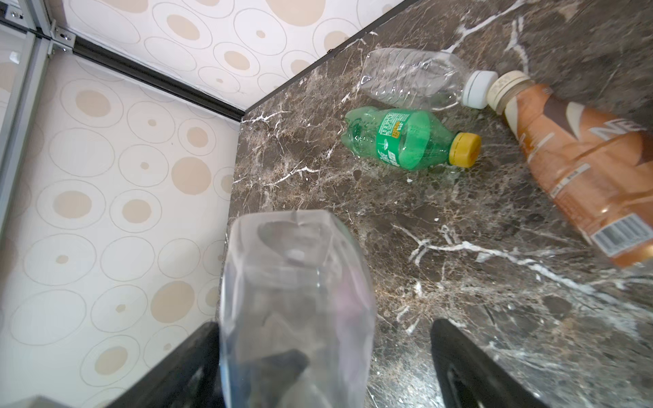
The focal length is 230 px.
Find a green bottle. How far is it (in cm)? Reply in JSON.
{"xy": [402, 136], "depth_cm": 23.8}
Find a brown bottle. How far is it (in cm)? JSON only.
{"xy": [588, 150], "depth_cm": 14.4}
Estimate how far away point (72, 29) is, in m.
0.490
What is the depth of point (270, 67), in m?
0.553
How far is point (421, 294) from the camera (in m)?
0.259
